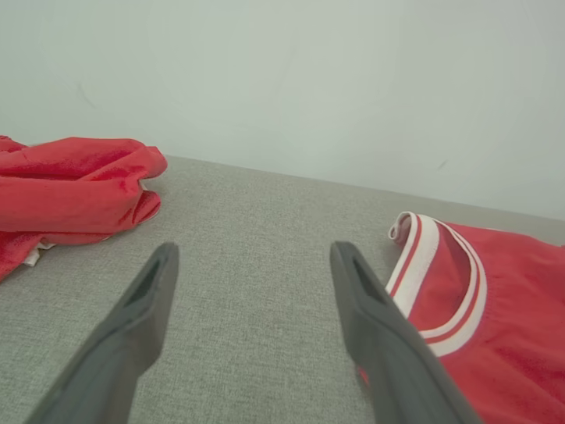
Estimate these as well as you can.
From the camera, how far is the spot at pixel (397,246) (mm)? about 343 millimeters
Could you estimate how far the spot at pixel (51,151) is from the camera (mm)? about 257 millimeters
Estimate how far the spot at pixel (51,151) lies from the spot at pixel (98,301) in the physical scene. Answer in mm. about 112 millimeters
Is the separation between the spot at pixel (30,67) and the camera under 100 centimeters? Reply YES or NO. YES
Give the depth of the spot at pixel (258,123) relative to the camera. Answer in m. about 0.615 meters
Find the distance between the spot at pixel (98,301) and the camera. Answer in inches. about 9.0 inches
